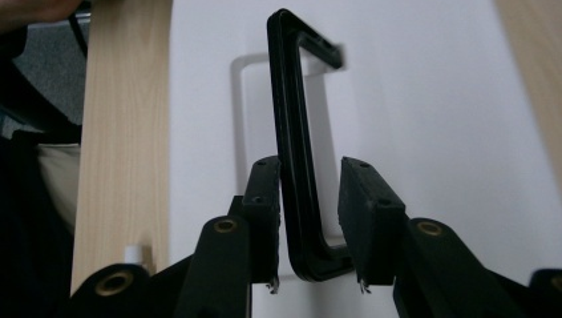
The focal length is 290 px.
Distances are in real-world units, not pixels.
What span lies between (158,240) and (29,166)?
23.0 cm

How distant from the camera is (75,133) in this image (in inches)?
18.83

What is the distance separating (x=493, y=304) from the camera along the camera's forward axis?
0.049 meters

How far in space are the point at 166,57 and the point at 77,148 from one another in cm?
19.6

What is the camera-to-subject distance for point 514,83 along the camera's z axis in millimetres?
289

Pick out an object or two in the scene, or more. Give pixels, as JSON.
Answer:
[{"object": "handle", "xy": [292, 132]}]

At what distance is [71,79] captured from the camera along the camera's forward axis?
107.4 centimetres

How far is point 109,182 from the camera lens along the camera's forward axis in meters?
0.288

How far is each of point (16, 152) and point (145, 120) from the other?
0.679 ft

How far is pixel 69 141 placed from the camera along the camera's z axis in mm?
455

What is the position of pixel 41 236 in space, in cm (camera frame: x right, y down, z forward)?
(-27.8, 9.0, 33.3)

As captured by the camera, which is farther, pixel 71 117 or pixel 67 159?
pixel 71 117

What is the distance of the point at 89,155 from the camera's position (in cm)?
29.7

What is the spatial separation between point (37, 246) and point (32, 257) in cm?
1.2

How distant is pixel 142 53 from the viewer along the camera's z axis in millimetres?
323

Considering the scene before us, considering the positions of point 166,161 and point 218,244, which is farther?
point 166,161

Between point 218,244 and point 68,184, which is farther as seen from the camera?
point 68,184

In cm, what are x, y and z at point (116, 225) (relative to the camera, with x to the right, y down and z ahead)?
(-15.9, 6.4, 27.7)
